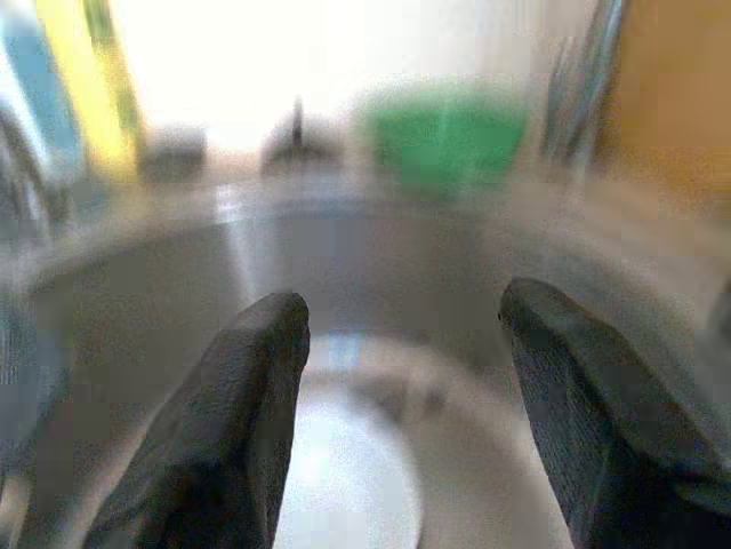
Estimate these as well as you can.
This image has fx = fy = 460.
Which is nearer in depth, the point at (356,117) or the point at (40,327)?
=> point at (40,327)
Which is nearer in depth, the plate at (342,479) or the point at (459,388)?
=> plate at (342,479)
Which is nearer in depth, the point at (457,437) or the point at (648,371)?
=> point at (648,371)
Which is nearer in depth, the point at (168,141) or the point at (229,329)?
=> point at (229,329)
For the log: distance between the plate at (342,479) and the point at (457,437), in inches?
=> 3.7
